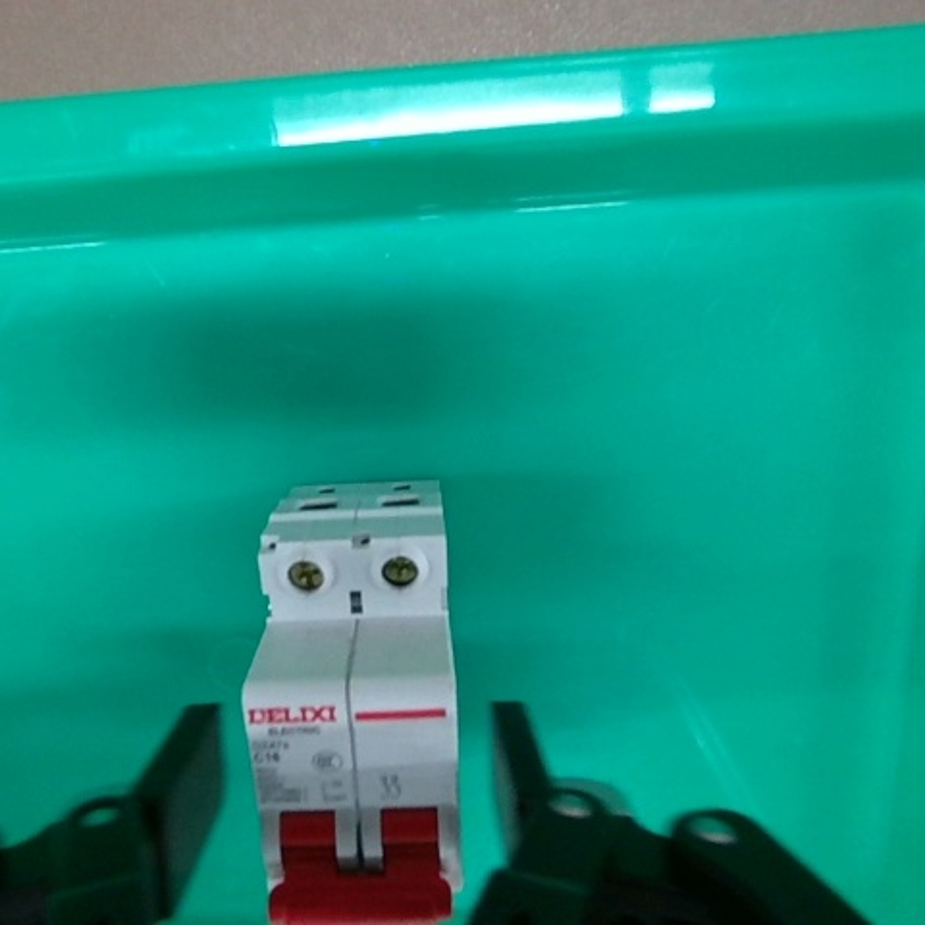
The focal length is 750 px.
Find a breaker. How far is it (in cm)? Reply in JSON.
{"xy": [349, 685], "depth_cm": 12.5}
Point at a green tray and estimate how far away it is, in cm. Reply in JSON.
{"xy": [671, 299], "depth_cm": 16.5}
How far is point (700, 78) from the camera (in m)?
0.125
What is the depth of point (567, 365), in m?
0.170
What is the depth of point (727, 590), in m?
0.185
